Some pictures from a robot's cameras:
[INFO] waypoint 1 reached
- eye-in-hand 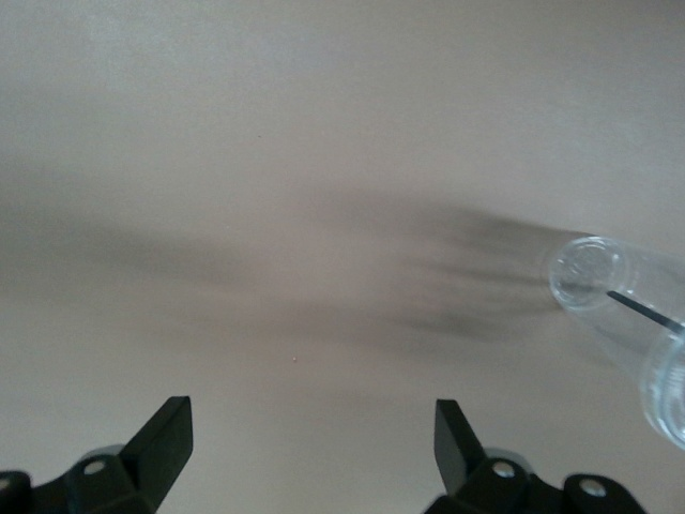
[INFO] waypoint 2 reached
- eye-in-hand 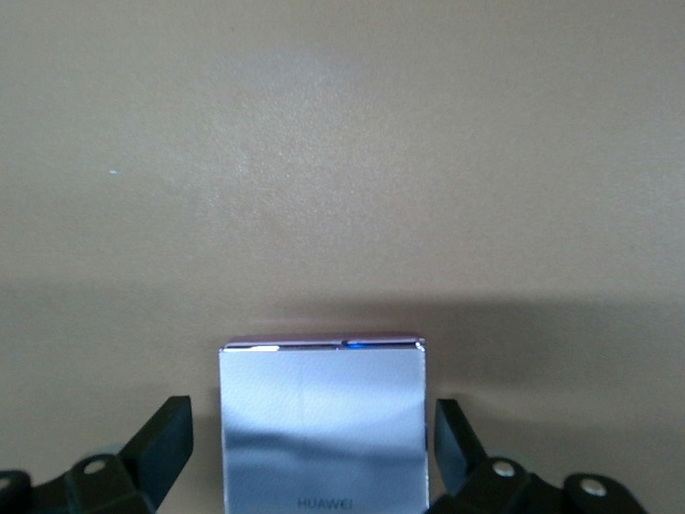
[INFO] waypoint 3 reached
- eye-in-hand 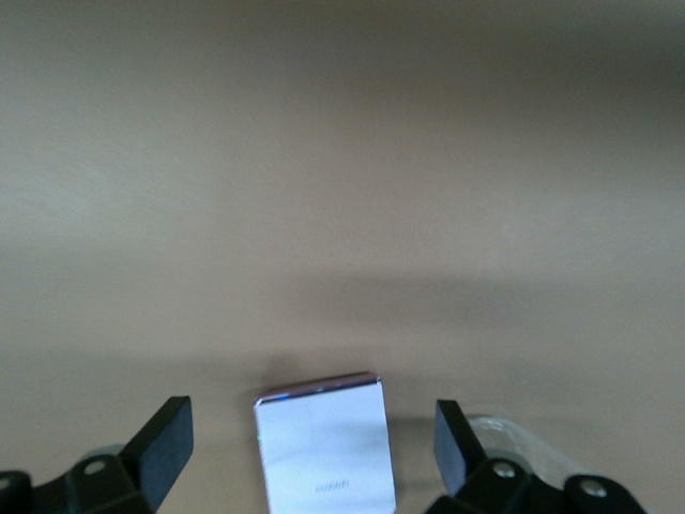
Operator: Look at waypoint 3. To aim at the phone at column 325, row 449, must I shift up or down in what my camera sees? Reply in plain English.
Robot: For the jaws to point directly at the phone at column 325, row 449, the camera frame direction is down.
